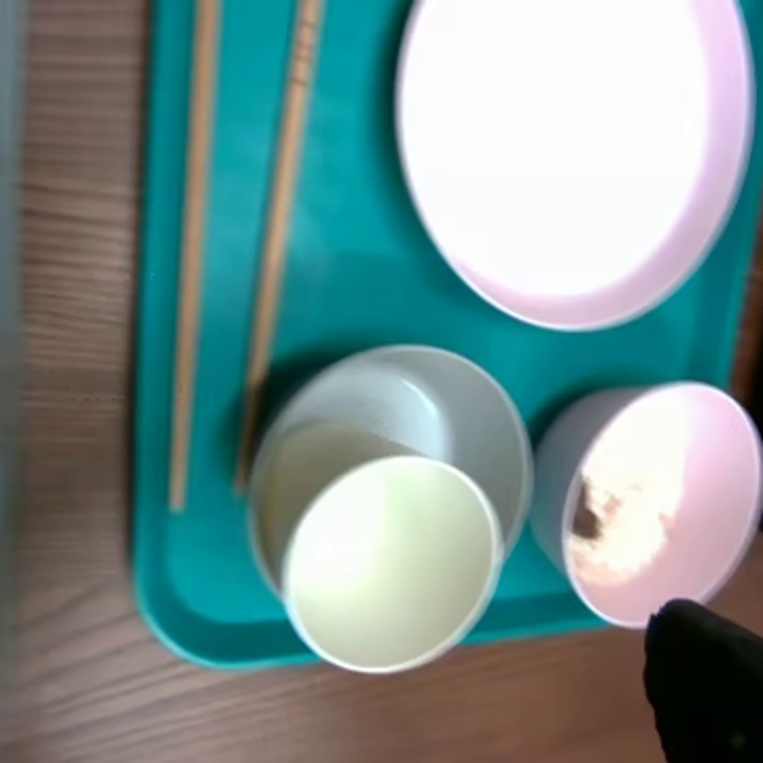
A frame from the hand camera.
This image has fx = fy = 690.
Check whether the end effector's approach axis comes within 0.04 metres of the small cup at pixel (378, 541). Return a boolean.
False

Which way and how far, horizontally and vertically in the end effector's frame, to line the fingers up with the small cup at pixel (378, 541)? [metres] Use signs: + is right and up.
(+0.019, -0.077)

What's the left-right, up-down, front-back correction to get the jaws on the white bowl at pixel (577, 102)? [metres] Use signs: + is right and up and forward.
(+0.117, +0.050, +0.267)

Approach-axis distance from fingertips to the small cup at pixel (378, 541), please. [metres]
0.113

